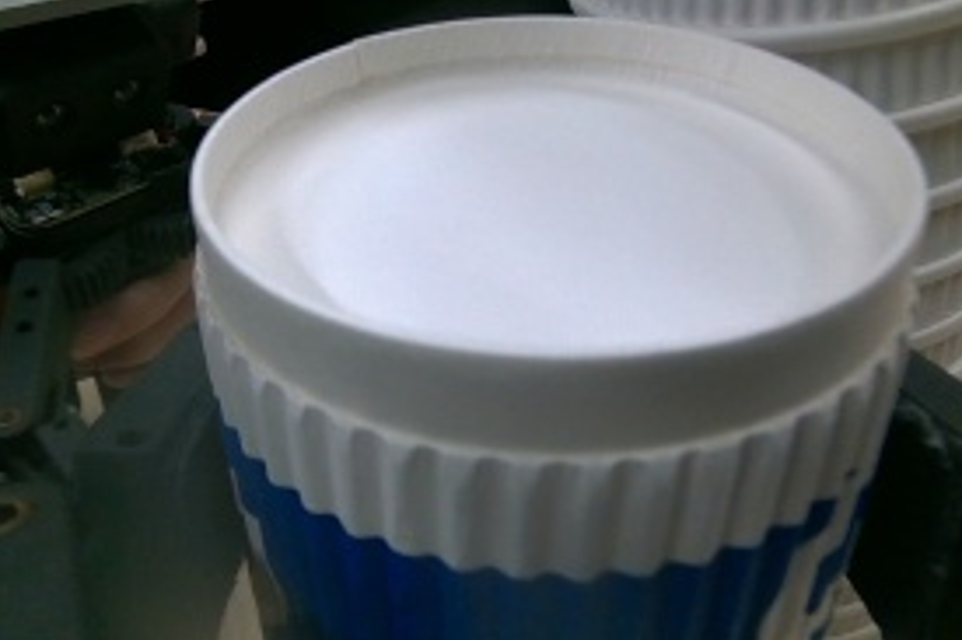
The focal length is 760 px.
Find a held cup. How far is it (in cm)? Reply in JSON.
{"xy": [557, 410], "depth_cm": 5.0}
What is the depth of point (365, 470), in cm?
5.5
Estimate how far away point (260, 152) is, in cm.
7.4
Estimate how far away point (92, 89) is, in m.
0.174
